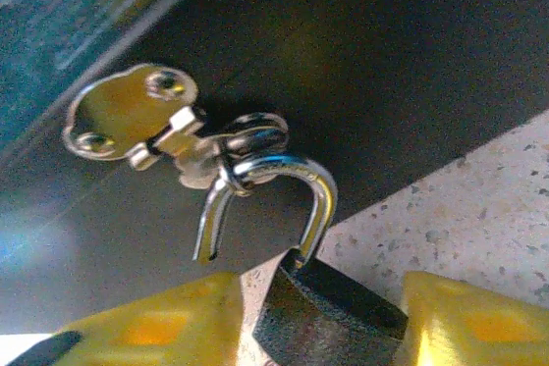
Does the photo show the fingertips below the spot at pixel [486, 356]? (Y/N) N.
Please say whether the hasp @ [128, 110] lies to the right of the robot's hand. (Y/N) N.
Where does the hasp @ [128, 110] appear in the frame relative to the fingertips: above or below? Above.
